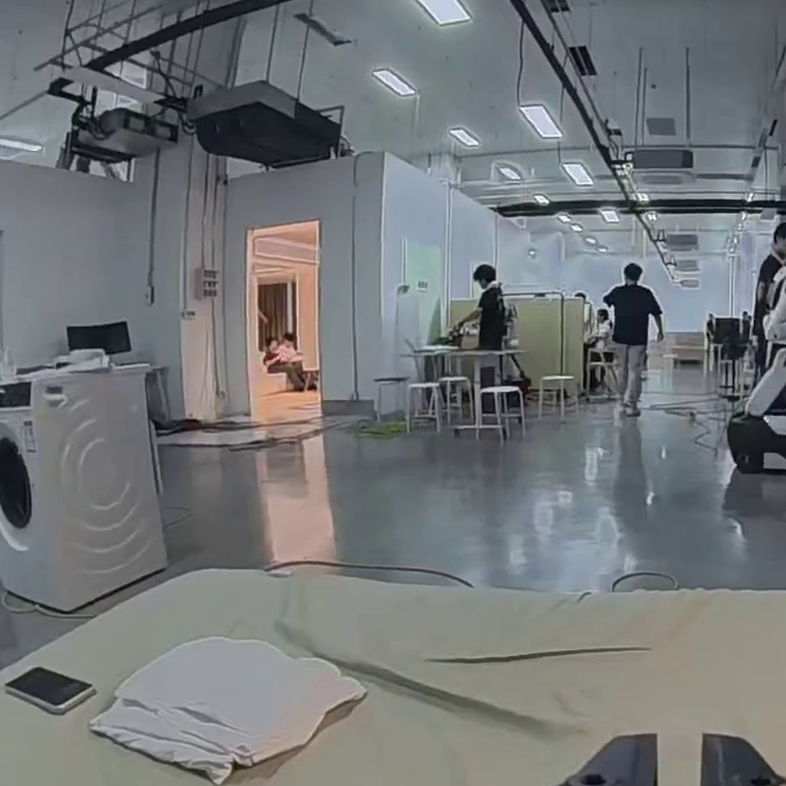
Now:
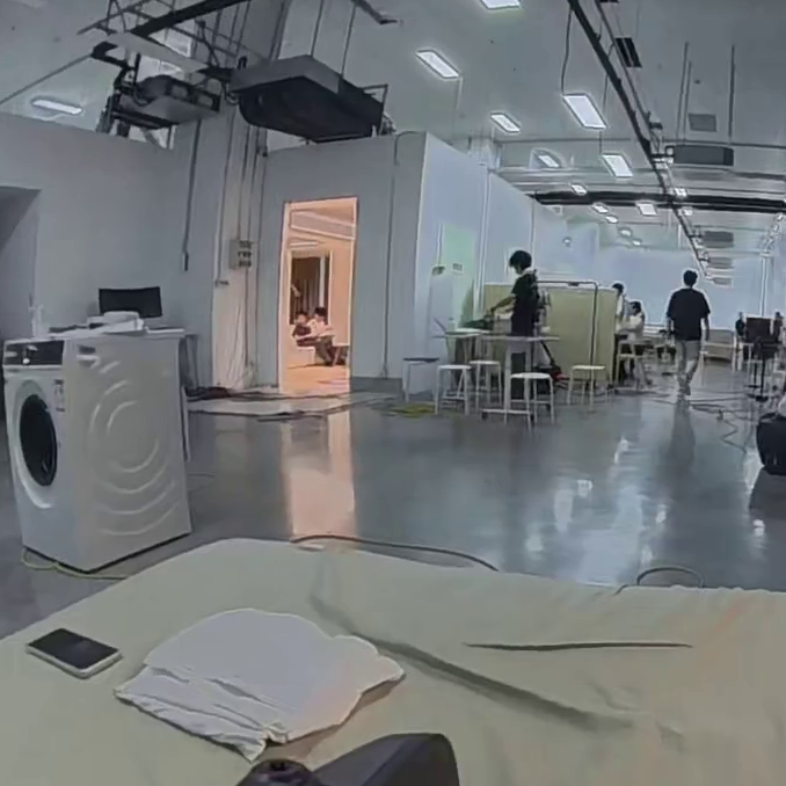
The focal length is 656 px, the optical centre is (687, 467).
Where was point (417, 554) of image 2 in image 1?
[394, 575]
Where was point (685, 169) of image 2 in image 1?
[645, 174]
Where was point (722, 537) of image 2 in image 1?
[701, 539]
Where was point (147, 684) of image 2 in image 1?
[119, 716]
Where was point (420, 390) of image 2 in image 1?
[391, 410]
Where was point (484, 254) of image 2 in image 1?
[448, 270]
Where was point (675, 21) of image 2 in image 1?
[627, 27]
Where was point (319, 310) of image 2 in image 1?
[288, 335]
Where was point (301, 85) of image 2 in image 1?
[258, 111]
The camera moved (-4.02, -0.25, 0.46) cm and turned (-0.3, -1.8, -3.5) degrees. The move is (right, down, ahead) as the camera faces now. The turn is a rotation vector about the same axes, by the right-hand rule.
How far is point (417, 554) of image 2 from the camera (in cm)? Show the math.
Same point in image 1: (394, 575)
Lens distortion: too large to triangulate
Estimated depth ~ 233.5 cm
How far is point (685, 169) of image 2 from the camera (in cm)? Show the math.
Same point in image 1: (645, 174)
Lens distortion: too large to triangulate
Estimated depth ~ 694.0 cm
